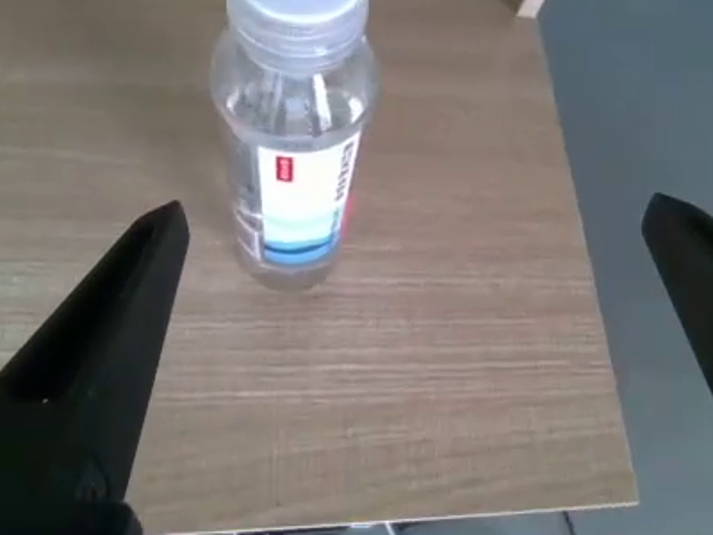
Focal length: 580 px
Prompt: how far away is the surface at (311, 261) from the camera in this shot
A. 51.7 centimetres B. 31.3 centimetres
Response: B. 31.3 centimetres

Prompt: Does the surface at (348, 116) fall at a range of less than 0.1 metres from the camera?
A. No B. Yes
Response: A. No

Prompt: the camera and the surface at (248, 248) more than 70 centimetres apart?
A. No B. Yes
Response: A. No

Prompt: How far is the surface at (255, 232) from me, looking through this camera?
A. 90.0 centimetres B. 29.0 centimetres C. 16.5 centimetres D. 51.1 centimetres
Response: B. 29.0 centimetres

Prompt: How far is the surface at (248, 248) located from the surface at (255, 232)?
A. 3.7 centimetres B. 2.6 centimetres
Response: B. 2.6 centimetres

